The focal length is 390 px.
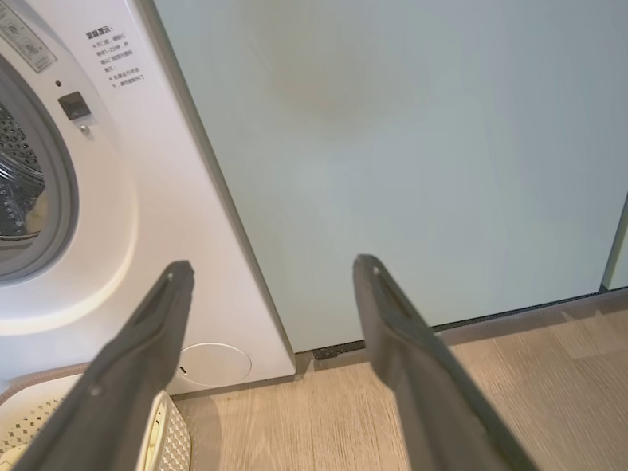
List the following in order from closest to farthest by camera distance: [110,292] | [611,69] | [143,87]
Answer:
1. [143,87]
2. [611,69]
3. [110,292]

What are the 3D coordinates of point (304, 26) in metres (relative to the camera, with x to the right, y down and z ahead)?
(-0.007, -0.164, 0.298)

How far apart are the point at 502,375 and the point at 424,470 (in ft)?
1.88

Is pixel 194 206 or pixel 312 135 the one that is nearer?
pixel 312 135

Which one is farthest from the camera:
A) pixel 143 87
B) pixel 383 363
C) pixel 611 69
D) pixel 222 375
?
pixel 222 375

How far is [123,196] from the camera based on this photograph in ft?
1.28

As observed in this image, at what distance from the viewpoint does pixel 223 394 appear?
2.030ft

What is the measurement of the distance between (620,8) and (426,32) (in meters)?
0.16

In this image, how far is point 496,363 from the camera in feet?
1.91

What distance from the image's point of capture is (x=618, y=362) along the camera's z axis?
547 mm

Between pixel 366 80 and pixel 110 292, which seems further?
pixel 110 292

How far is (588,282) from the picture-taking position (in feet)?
1.73

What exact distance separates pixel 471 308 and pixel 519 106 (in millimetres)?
274

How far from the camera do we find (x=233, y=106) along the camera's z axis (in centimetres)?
32.9

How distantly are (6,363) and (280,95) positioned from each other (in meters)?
0.56

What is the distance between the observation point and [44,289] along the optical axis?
0.47 metres

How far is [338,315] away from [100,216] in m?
0.31

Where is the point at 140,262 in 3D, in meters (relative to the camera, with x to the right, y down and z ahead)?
(-0.196, 0.032, 0.425)

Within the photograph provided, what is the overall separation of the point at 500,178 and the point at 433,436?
39.2 centimetres

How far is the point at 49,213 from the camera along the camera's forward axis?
396 mm

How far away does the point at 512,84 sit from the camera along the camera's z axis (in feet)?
1.14

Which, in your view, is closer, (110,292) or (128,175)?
(128,175)

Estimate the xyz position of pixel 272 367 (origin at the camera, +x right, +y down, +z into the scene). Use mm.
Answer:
(-60, 195, 575)
